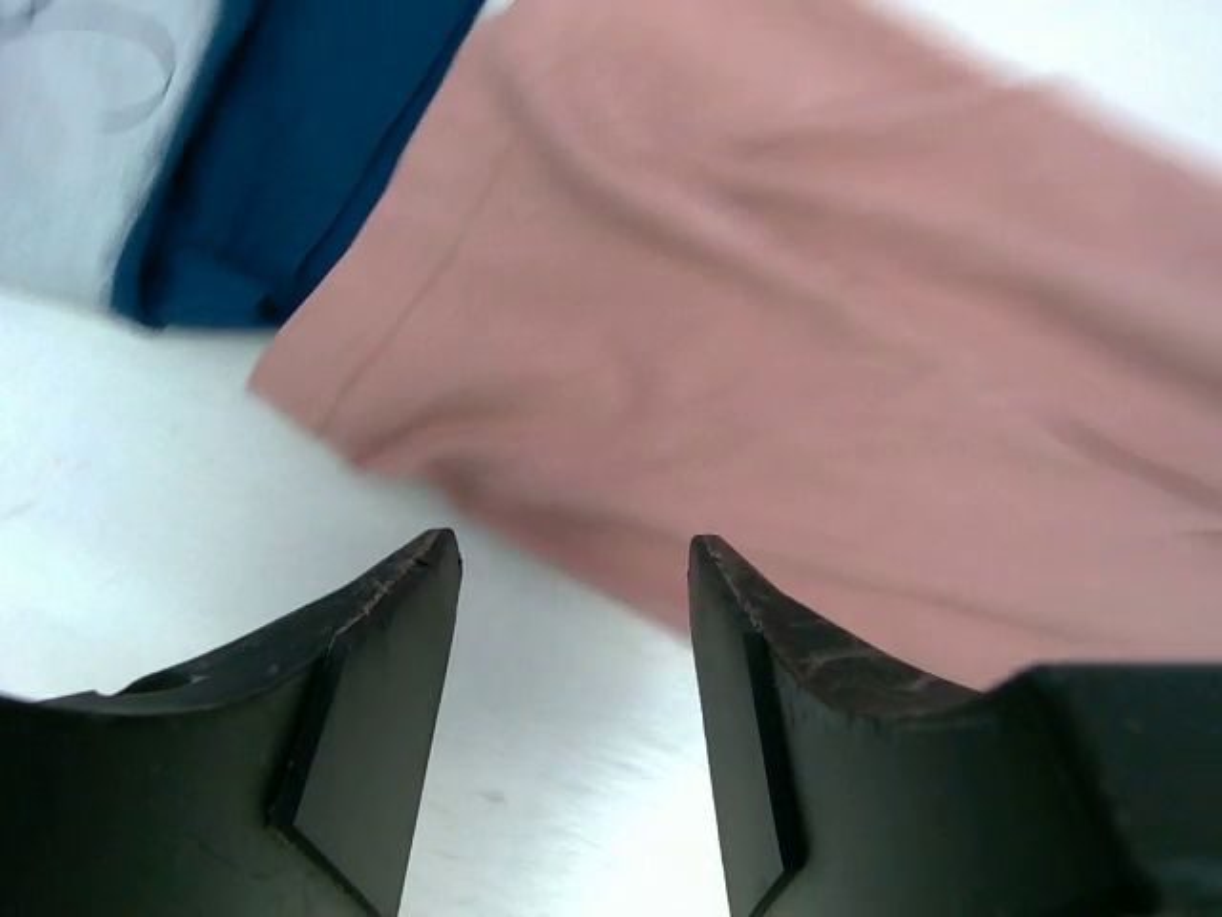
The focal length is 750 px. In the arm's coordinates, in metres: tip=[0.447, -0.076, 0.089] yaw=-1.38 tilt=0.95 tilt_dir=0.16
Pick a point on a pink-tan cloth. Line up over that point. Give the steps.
Pink-tan cloth: pixel (799, 287)
Going straight down, the gripper lands at: (571, 539)
Error right in the image ≈ 0.069 m
Error up in the image ≈ 0.075 m
Image right, in the arm's axes = (cos(yaw), sin(yaw)) = (cos(-1.38), sin(-1.38)) = (0.190, -0.982)
Image up, in the arm's axes = (-sin(yaw), cos(yaw)) = (0.982, 0.190)
Move = error right × image right + error up × image up = 0.069 × (0.190, -0.982) + 0.075 × (0.982, 0.190) = (0.087, -0.054) m
Target = tip + move = (0.447, -0.076) + (0.087, -0.054) = (0.534, -0.130) m
Length of the move = √(0.087² + (-0.054)²) = 0.102 m
Lined up before moving (within 0.02 m)? 0.102 ≥ 0.02, so no
